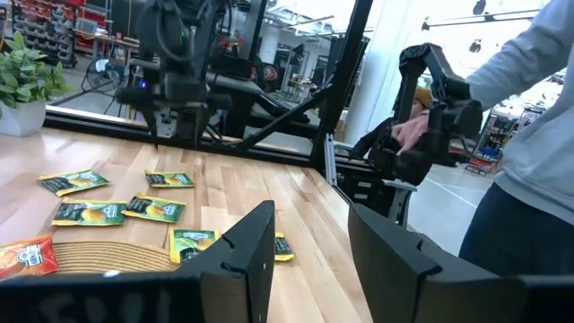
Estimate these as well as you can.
what is the distance from camera to the point at 30,102 minus the distance to the point at 104,242
In inches, please. Answer in a sentence.
The depth gap between the point at 104,242 and the farther point at 30,102 is 7 inches.
Give me the depth of the point at 97,186. In inches, please. Answer in a sentence.
The distance from the camera to the point at 97,186 is 18 inches.
If I'm looking through this camera, how far away is the point at 250,57 in inches? Answer in a sentence.
The point at 250,57 is at a depth of 49 inches.
